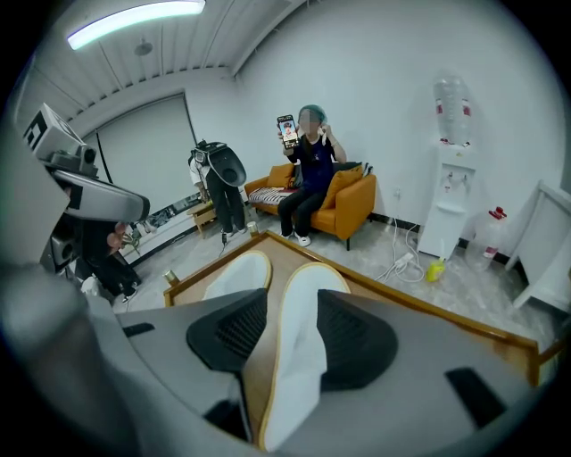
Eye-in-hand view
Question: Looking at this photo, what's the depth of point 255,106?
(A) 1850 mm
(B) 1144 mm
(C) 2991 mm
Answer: A

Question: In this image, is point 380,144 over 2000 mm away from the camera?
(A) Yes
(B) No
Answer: B

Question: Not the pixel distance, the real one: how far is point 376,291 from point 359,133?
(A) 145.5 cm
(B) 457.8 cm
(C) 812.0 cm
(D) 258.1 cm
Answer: A

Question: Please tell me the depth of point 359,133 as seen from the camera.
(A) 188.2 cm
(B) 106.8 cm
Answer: B

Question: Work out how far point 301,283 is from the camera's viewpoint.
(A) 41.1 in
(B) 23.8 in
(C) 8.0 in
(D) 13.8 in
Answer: C

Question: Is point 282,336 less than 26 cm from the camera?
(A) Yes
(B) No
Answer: A

